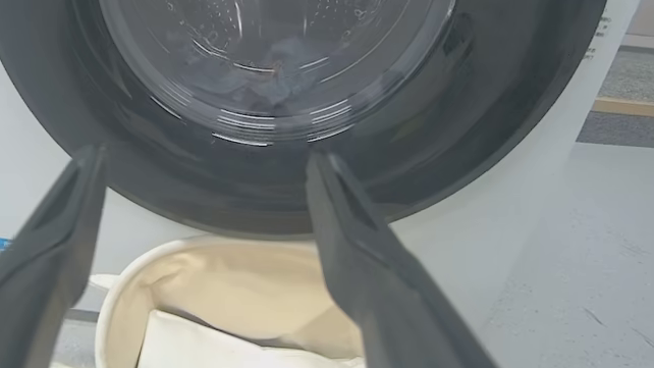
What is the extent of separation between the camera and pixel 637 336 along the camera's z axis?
2.665ft

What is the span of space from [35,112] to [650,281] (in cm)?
92.7

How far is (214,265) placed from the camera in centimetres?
54.9

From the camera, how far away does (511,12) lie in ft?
1.30

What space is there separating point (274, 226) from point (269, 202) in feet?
0.08

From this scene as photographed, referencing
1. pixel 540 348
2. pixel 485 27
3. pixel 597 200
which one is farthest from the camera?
pixel 597 200

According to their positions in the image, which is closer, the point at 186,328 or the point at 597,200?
the point at 186,328

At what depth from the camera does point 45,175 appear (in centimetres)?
49.8

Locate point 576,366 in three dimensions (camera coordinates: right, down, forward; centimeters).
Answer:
(31.3, 23.1, 75.5)

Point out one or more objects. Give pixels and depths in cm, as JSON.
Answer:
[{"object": "light blue clothes", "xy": [258, 75], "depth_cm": 48.0}]

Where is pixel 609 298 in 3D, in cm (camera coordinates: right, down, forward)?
(41.0, 16.4, 86.2)

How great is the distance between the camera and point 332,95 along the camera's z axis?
482mm

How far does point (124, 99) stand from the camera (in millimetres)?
428

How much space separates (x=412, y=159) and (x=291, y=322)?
0.809ft

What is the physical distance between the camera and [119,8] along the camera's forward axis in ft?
1.34

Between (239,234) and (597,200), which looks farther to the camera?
(597,200)

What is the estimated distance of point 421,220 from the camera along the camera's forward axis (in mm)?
561

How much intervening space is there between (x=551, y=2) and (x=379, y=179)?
197 millimetres
